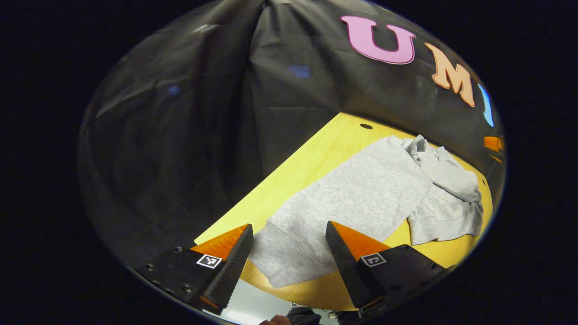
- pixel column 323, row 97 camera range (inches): 22.2
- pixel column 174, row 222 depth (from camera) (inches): 13.4
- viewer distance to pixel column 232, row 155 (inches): 23.0
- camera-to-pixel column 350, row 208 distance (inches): 7.2
